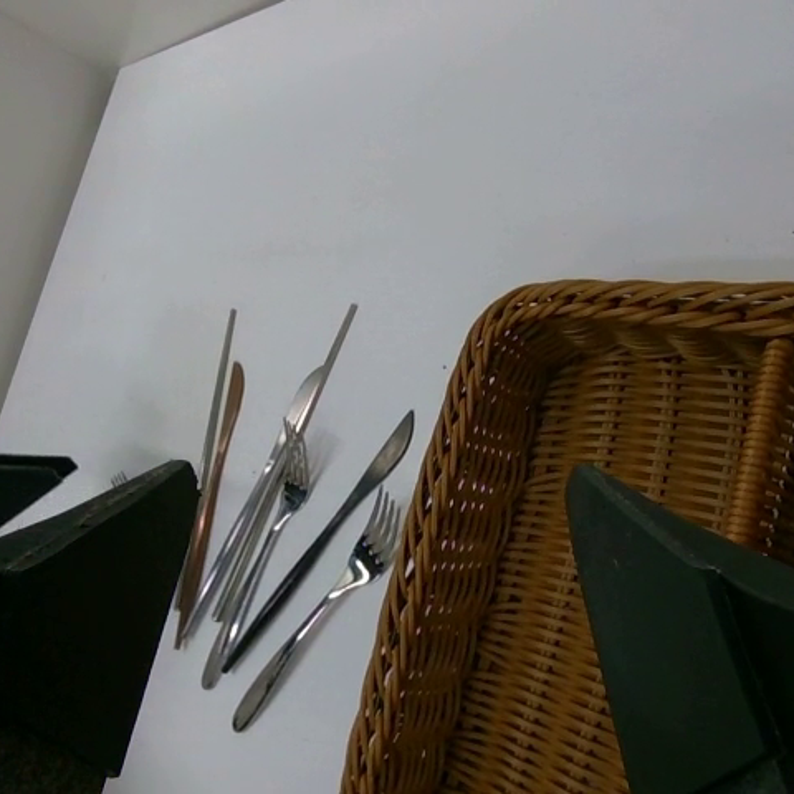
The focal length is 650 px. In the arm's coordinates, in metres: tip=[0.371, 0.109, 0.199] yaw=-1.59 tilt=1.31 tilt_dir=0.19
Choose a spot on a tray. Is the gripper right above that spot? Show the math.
Tray: pixel (692, 389)
Going straight down, the gripper lands at: (645, 555)
Error right in the picture ≈ 0.033 m
Error up in the picture ≈ 0.068 m
Picture right, in the arm's axes = (cos(yaw), sin(yaw)) = (cos(-1.59), sin(-1.59)) = (-0.019, -1.000)
Picture up, in the arm's axes = (-sin(yaw), cos(yaw)) = (1.000, -0.019)
Move = error right * picture right + error up * picture up = 0.033 * (-0.019, -1.000) + 0.068 * (1.000, -0.019) = (0.067, -0.034) m
Goal = tip + move = (0.371, 0.109) + (0.067, -0.034) = (0.438, 0.075) m
Distance to move = sqrt(0.067^2 + (-0.034)^2) = 0.075 m
Lined up (within 0.02 m)? 0.075 >= 0.02, so no
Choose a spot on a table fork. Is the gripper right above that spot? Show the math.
Table fork: pixel (373, 554)
Going straight down, the gripper lands at: (645, 555)
Error right in the picture ≈ -0.153 m
Error up in the picture ≈ 0.011 m
Picture right, in the arm's axes = (cos(yaw), sin(yaw)) = (cos(-1.59), sin(-1.59)) = (-0.019, -1.000)
Picture up, in the arm's axes = (-sin(yaw), cos(yaw)) = (1.000, -0.019)
Move = error right * picture right + error up * picture up = -0.153 * (-0.019, -1.000) + 0.011 * (1.000, -0.019) = (0.014, 0.153) m
Goal = tip + move = (0.371, 0.109) + (0.014, 0.153) = (0.385, 0.262) m
Distance to move = sqrt(0.014^2 + 0.153^2) = 0.154 m
Lined up (within 0.02 m)? 0.154 >= 0.02, so no
